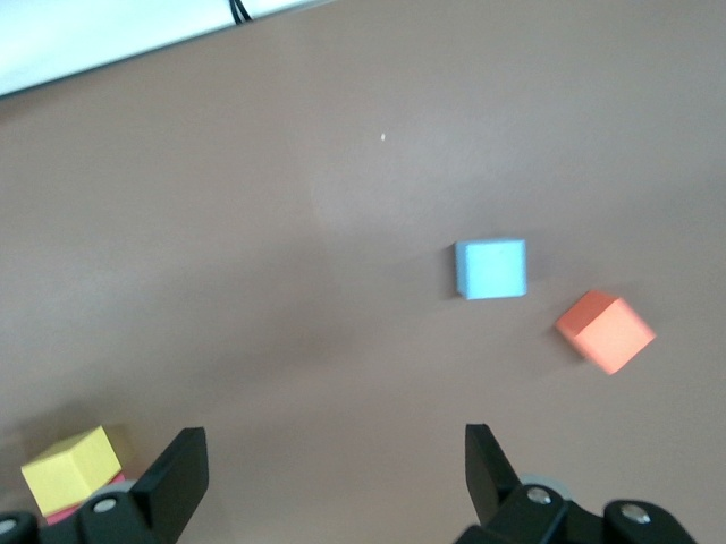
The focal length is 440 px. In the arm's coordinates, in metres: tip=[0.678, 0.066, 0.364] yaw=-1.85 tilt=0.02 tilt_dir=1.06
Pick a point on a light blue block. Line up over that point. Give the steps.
Light blue block: at (490, 265)
Where the gripper would land: (360, 289)
Error right in the image ≈ 0.141 m
Error up in the image ≈ 0.032 m
Image right, in the arm's axes = (cos(yaw), sin(yaw)) = (cos(-1.85), sin(-1.85)) = (-0.276, -0.961)
Image up, in the arm's axes = (-sin(yaw), cos(yaw)) = (0.961, -0.276)
Move = error right · image right + error up · image up = 0.141 · (-0.276, -0.961) + 0.032 · (0.961, -0.276) = (-0.008, -0.144) m
Target = tip + move = (0.678, 0.066) + (-0.008, -0.144) = (0.670, -0.078) m
Length of the move = √((-0.008)² + (-0.144)²) = 0.144 m
Lined up to begin with (within 0.02 m)? 0.144 ≥ 0.02, so no
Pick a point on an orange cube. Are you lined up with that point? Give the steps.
Orange cube: at (601, 325)
Where the gripper would land: (360, 289)
Error right in the image ≈ 0.264 m
Error up in the image ≈ -0.037 m
Image right, in the arm's axes = (cos(yaw), sin(yaw)) = (cos(-1.85), sin(-1.85)) = (-0.276, -0.961)
Image up, in the arm's axes = (-sin(yaw), cos(yaw)) = (0.961, -0.276)
Move = error right · image right + error up · image up = 0.264 · (-0.276, -0.961) + (-0.037) · (0.961, -0.276) = (-0.108, -0.243) m
Target = tip + move = (0.678, 0.066) + (-0.108, -0.243) = (0.570, -0.177) m
Length of the move = √((-0.108)² + (-0.243)²) = 0.266 m
Lined up (within 0.02 m)? 0.266 ≥ 0.02, so no
